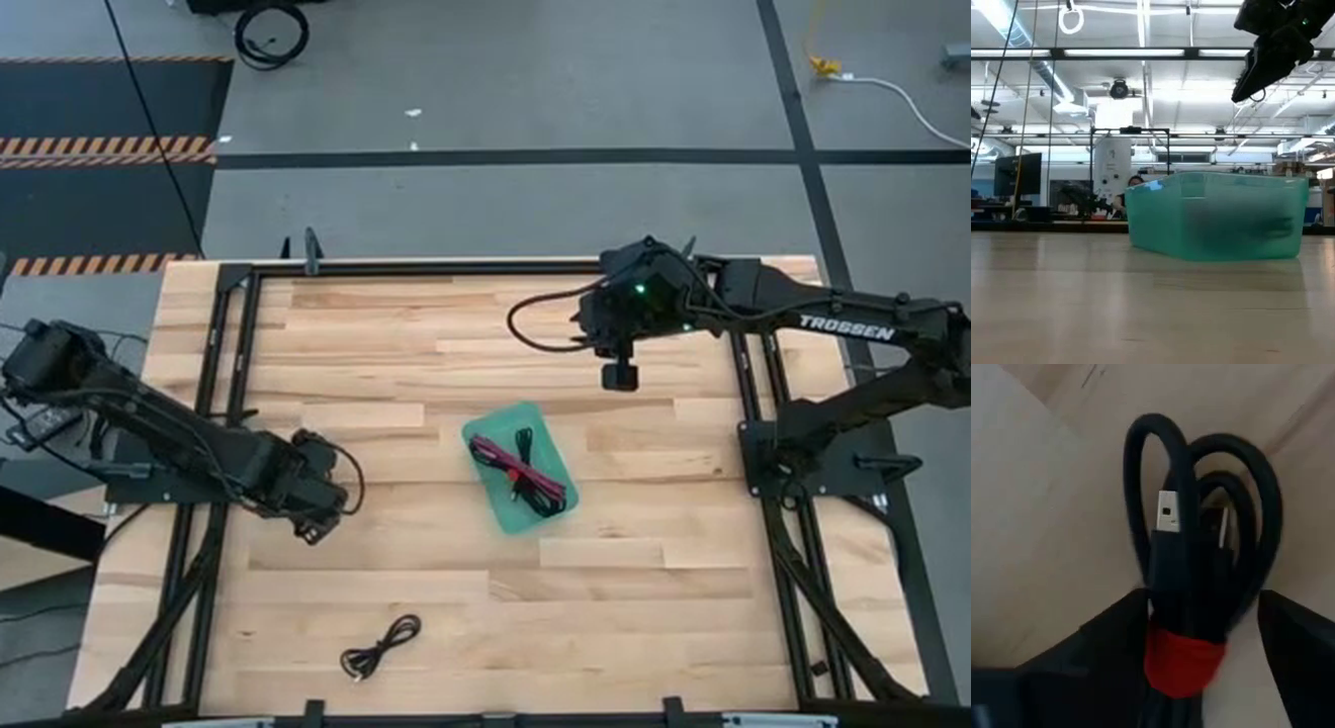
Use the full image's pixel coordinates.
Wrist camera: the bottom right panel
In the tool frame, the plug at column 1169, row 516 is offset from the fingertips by 1.2 cm left, 3.2 cm up and 0.5 cm back.
